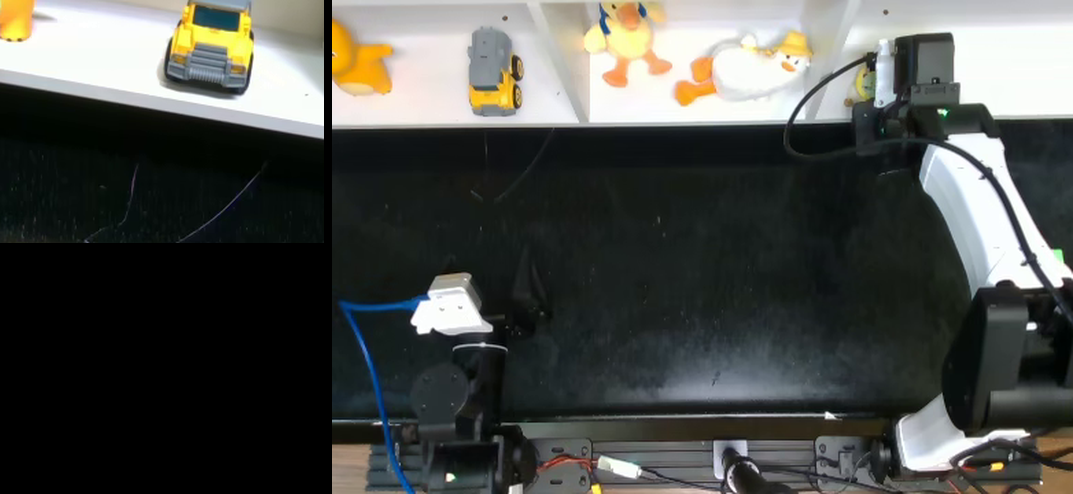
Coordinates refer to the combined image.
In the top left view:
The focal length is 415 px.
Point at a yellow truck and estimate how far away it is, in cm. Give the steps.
Pixel: (215, 31)
Endpoints: (180, 22), (253, 40)
Size in pixels = sqrt((253 - 180)^2 + (40 - 22)^2) = 75 px
True size: about 5.3 cm
Distance from the camera = focal length * true size / size in pixels = 415 * 5.3 / 75 = 29.3 cm
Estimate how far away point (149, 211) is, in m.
0.329
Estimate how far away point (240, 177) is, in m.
0.386
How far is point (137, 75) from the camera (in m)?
0.314
